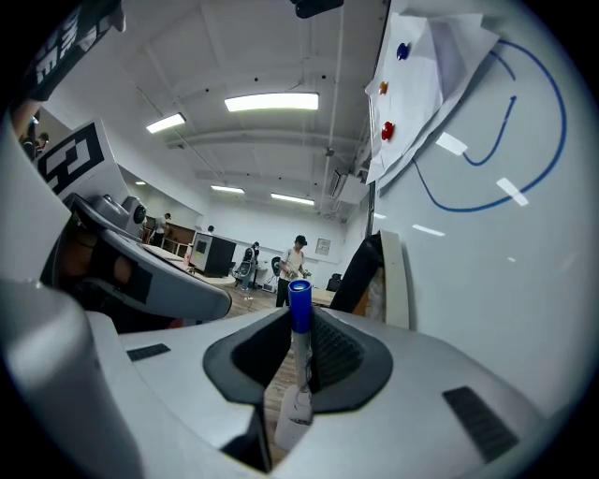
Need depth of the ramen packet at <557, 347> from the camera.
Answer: I can't spot any ramen packet.
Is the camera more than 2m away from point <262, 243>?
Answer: Yes.
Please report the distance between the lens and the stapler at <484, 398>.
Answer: I can't answer that: there isn't a stapler in the photo.
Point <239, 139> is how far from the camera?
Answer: Roughly 2.59m from the viewpoint.
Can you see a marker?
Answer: Yes.
